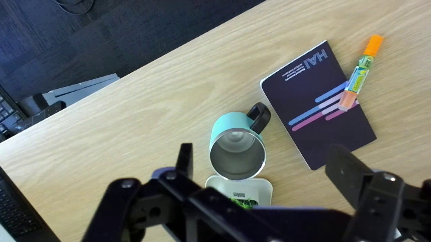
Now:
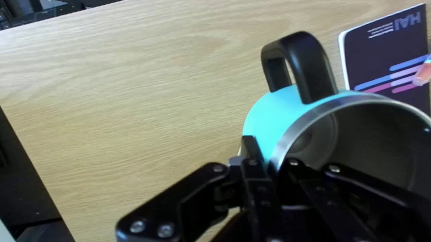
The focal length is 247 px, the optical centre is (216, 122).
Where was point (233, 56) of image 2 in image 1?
[177, 119]
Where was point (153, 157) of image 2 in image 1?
hidden
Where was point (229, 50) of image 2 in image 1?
[173, 115]
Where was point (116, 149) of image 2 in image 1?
hidden
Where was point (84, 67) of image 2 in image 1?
[69, 151]
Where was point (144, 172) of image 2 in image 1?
hidden
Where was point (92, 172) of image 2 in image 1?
hidden
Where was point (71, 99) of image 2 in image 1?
[66, 177]
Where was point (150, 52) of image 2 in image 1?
[113, 130]
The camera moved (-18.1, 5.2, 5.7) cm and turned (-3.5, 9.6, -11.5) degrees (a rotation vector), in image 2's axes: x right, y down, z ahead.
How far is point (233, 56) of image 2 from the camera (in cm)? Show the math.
Match in image 1: (177, 119)
Lens distortion: small
Without the rotation = (177, 119) rotated by (3.5, -9.6, 11.5) degrees = (136, 91)
Shift in x = 136 - 233 = -97 px
Pixels from centre = 136 - 216 = -80 px
Depth = (focal length × move right - pixels from centre × move ahead) / shift = (247 × (-18.1) - (-80) × 5.7) / (-97) = (-4470.7 - (-456)) / (-97) = -4014.7 / (-97) = 41.4 cm
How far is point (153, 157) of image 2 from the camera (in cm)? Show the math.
Match in image 1: hidden, so can't triangulate
Depth by eye ≈ 48.4 cm
